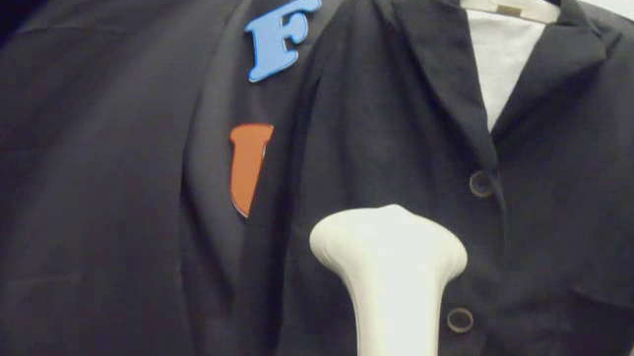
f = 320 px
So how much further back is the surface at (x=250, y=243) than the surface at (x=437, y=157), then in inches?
2.6 inches
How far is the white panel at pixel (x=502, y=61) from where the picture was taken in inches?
10.0 inches
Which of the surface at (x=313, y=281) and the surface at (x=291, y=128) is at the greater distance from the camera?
The surface at (x=291, y=128)
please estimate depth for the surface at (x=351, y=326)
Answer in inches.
9.6 inches
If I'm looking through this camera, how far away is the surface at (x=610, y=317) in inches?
6.2 inches
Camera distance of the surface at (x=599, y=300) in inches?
6.6 inches
